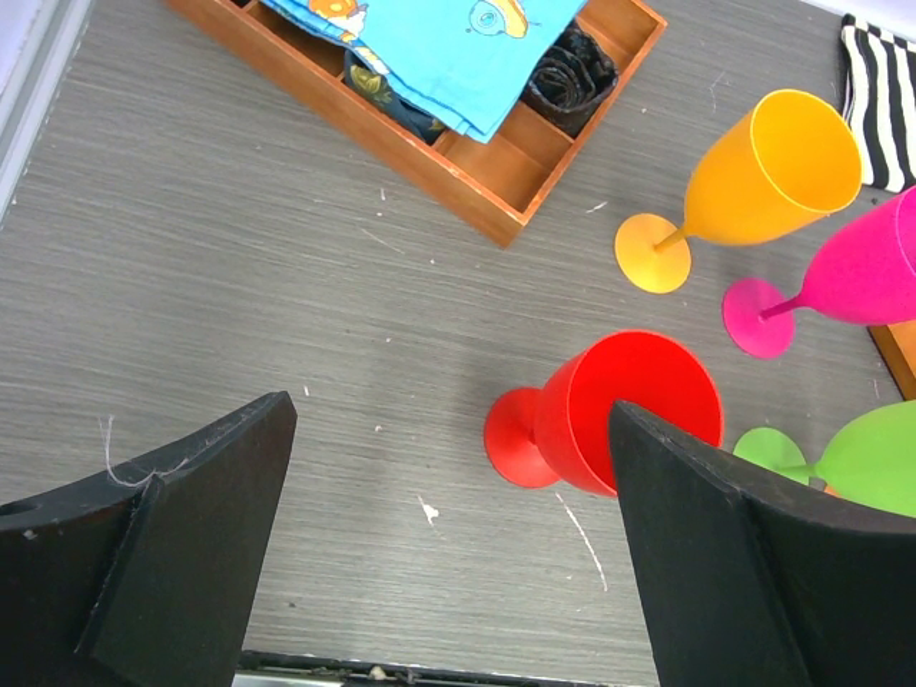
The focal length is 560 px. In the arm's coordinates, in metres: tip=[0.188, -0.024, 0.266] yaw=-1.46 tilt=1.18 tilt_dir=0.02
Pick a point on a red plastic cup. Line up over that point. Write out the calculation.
Red plastic cup: at (546, 435)
Spot straight below the gripper: (370, 470)
Offset right in the image ≈ 0.080 m
Offset up in the image ≈ 0.012 m
Image right, in the arm's axes = (cos(yaw), sin(yaw)) = (cos(-1.46), sin(-1.46)) = (0.111, -0.994)
Image up, in the arm's axes = (-sin(yaw), cos(yaw)) = (0.994, 0.111)
Move = offset right * image right + offset up * image up = 0.080 * (0.111, -0.994) + 0.012 * (0.994, 0.111) = (0.021, -0.078) m
Goal = tip + move = (0.188, -0.024) + (0.021, -0.078) = (0.209, -0.102) m
Length of the move = sqrt(0.021^2 + (-0.078)^2) = 0.081 m
Lined up before the move (within 0.02 m)? 0.081 >= 0.02, so no
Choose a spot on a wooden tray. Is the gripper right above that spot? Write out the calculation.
Wooden tray: at (468, 189)
Spot straight below the gripper: (370, 470)
Offset right in the image ≈ 0.057 m
Offset up in the image ≈ 0.201 m
Image right, in the arm's axes = (cos(yaw), sin(yaw)) = (cos(-1.46), sin(-1.46)) = (0.111, -0.994)
Image up, in the arm's axes = (-sin(yaw), cos(yaw)) = (0.994, 0.111)
Move = offset right * image right + offset up * image up = 0.057 * (0.111, -0.994) + 0.201 * (0.994, 0.111) = (0.206, -0.034) m
Goal = tip + move = (0.188, -0.024) + (0.206, -0.034) = (0.394, -0.058) m
Length of the move = sqrt(0.206^2 + (-0.034)^2) = 0.209 m
Lined up (within 0.02 m)? 0.209 >= 0.02, so no
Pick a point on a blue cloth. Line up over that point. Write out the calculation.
Blue cloth: at (460, 57)
Spot straight below the gripper: (370, 470)
Offset right in the image ≈ 0.042 m
Offset up in the image ≈ 0.293 m
Image right, in the arm's axes = (cos(yaw), sin(yaw)) = (cos(-1.46), sin(-1.46)) = (0.111, -0.994)
Image up, in the arm's axes = (-sin(yaw), cos(yaw)) = (0.994, 0.111)
Move = offset right * image right + offset up * image up = 0.042 * (0.111, -0.994) + 0.293 * (0.994, 0.111) = (0.296, -0.009) m
Goal = tip + move = (0.188, -0.024) + (0.296, -0.009) = (0.484, -0.033) m
Length of the move = sqrt(0.296^2 + (-0.009)^2) = 0.296 m
Lined up before the move (within 0.02 m)? 0.296 >= 0.02, so no
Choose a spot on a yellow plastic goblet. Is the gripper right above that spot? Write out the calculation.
Yellow plastic goblet: at (783, 171)
Spot straight below the gripper: (370, 470)
Offset right in the image ≈ 0.262 m
Offset up in the image ≈ 0.202 m
Image right, in the arm's axes = (cos(yaw), sin(yaw)) = (cos(-1.46), sin(-1.46)) = (0.111, -0.994)
Image up, in the arm's axes = (-sin(yaw), cos(yaw)) = (0.994, 0.111)
Move = offset right * image right + offset up * image up = 0.262 * (0.111, -0.994) + 0.202 * (0.994, 0.111) = (0.230, -0.238) m
Goal = tip + move = (0.188, -0.024) + (0.230, -0.238) = (0.418, -0.262) m
Length of the move = sqrt(0.230^2 + (-0.238)^2) = 0.331 m
Lined up (within 0.02 m)? 0.331 >= 0.02, so no
